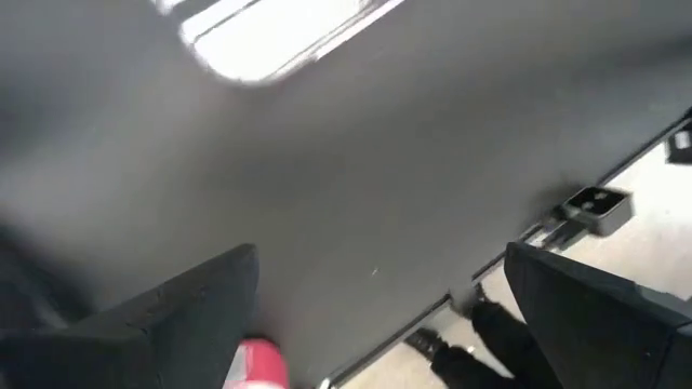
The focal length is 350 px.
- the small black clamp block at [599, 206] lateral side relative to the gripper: right
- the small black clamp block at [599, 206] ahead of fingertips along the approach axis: 218 mm
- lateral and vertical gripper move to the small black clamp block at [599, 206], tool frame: 232 mm right, 68 mm down
